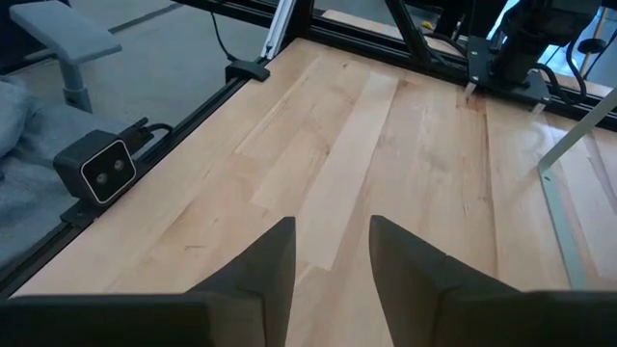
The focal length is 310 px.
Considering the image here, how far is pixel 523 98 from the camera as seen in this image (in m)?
0.476

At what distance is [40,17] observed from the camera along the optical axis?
56.2 cm

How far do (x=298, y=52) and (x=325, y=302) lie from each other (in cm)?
41.1

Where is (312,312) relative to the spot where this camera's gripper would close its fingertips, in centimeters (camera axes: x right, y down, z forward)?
(-0.6, 8.2, 12.0)

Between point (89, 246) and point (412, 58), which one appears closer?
point (89, 246)

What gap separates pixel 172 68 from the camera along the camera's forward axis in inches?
73.73

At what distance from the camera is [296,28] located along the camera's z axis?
1.762 feet

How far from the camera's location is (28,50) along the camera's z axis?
1722 millimetres

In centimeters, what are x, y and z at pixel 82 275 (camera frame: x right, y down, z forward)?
(-16.4, 7.2, 22.6)

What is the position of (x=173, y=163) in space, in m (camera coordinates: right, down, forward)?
(-0.134, -0.013, 0.312)

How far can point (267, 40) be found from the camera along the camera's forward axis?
1.602ft

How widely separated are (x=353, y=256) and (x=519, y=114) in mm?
387

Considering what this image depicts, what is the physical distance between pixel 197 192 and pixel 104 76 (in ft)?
6.124

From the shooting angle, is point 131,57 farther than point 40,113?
Yes

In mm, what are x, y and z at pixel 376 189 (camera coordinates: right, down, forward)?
(72, 14, 326)

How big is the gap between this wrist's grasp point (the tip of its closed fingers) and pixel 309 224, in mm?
176

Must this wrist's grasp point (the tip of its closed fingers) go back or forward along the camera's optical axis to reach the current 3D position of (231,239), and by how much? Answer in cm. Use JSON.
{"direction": "forward", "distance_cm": 15.4}

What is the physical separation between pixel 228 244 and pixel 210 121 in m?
0.166

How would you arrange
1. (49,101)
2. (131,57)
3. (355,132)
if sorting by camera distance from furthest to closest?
(131,57) → (49,101) → (355,132)

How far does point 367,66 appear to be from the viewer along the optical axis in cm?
51.3

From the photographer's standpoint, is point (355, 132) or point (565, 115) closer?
point (355, 132)

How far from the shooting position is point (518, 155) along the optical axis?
0.399m

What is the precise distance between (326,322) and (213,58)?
6.868 ft

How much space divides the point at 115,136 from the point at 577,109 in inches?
24.47

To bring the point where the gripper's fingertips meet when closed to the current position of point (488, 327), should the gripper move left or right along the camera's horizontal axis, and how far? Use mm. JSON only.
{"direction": "right", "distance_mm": 18}

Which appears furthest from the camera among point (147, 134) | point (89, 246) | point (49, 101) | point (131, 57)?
point (131, 57)

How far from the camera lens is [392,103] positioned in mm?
446
